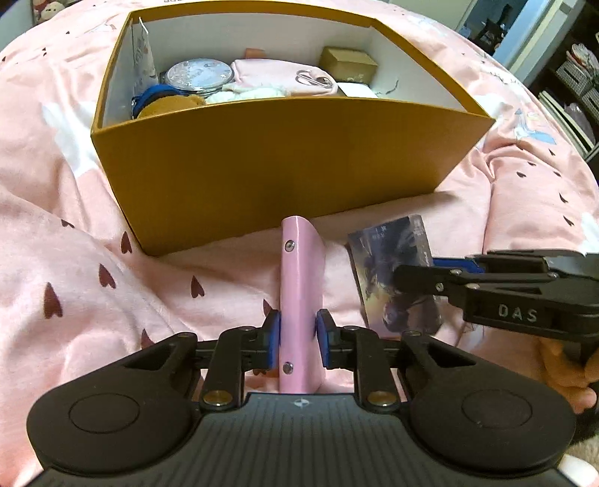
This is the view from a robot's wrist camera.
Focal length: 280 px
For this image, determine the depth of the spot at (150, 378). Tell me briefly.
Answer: The spot at (150, 378) sits about 6.1 cm away.
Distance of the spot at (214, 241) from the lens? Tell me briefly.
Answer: Roughly 20.3 cm from the viewpoint.
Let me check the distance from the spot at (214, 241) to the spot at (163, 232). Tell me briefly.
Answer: Somewhere around 4.4 cm.
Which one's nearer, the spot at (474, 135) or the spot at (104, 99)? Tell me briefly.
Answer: I'd say the spot at (104, 99).
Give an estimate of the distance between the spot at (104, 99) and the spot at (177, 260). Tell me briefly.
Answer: Just about 12.5 cm.
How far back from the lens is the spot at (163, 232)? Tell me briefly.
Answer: Somewhere near 16.7 cm.
